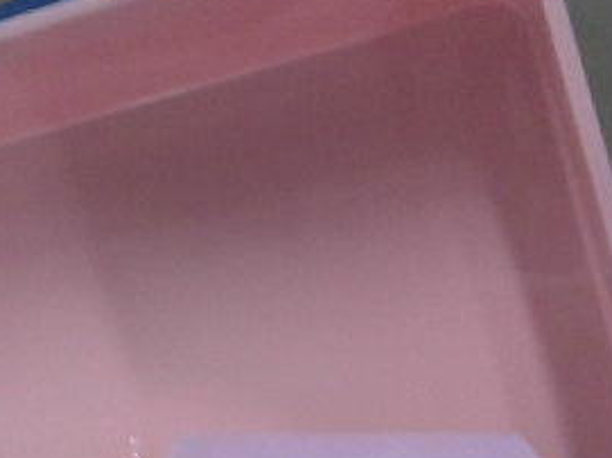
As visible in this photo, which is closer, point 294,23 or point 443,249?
point 294,23

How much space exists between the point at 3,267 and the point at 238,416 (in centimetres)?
9.6

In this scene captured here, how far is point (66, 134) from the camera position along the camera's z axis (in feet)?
1.132

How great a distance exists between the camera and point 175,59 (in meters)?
0.294

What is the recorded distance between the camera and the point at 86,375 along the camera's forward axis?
348mm

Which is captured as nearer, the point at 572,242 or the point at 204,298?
the point at 572,242

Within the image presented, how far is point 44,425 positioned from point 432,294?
0.459 ft

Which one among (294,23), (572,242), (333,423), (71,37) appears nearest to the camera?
(71,37)

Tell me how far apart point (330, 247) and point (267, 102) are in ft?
0.162

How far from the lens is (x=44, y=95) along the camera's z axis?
30.1 cm

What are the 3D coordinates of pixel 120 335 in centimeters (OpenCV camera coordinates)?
(-6.1, 3.5, 34.4)

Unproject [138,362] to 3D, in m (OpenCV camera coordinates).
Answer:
(-0.055, 0.043, 0.343)

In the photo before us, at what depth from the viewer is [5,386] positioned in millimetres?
357

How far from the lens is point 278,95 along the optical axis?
325 mm

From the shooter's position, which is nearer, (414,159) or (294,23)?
(294,23)

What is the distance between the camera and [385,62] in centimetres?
31.5

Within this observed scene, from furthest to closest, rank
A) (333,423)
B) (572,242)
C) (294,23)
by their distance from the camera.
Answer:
1. (333,423)
2. (572,242)
3. (294,23)

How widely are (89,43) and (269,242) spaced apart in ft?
0.319

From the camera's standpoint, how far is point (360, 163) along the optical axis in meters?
0.319

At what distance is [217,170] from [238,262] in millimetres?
30

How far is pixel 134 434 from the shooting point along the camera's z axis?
0.345m

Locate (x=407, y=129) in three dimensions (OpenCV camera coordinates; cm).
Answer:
(3.1, -3.0, 31.4)

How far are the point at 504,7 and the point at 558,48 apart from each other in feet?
0.341
